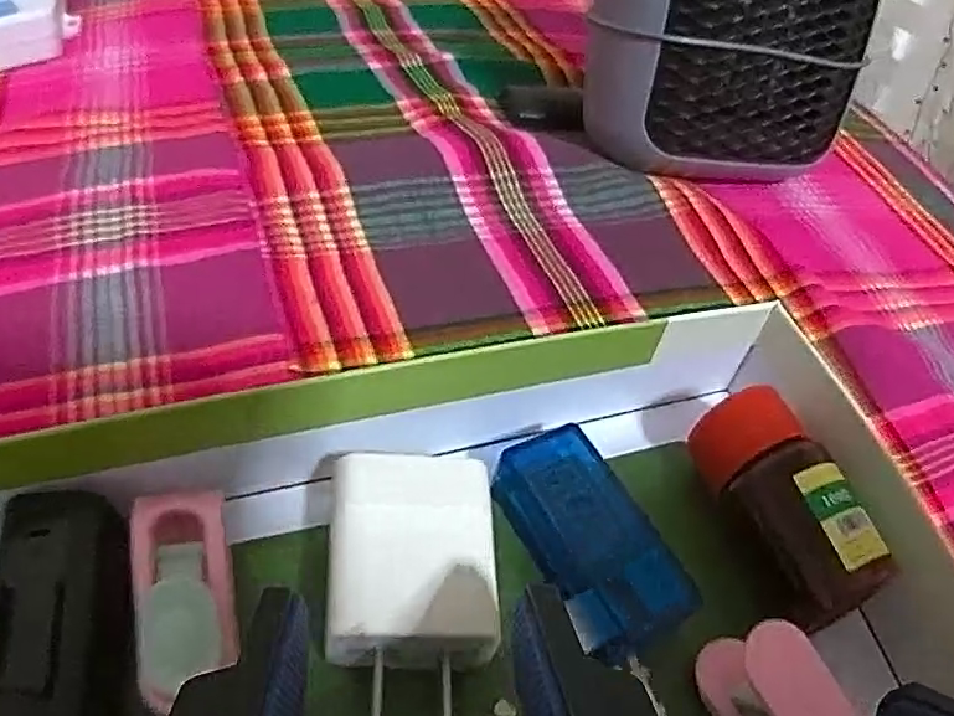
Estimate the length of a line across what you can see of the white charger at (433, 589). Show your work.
Physical size: about 3.1 cm
Endpoints: (329, 586), (497, 591)
Size in pixels = sqrt((497 - 329)^2 + (591 - 586)^2) = 168 px
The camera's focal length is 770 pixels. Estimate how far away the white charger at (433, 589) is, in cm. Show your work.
Distance from the camera = focal length * physical size / size in pixels = 770 * 3.1 / 168 = 14.2 cm
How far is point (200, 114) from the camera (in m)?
0.276
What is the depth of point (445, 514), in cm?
14.9
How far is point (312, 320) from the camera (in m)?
0.208
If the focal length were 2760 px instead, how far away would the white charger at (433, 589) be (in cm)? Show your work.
Distance from the camera = focal length * physical size / size in pixels = 2760 * 3.1 / 168 = 50.9 cm
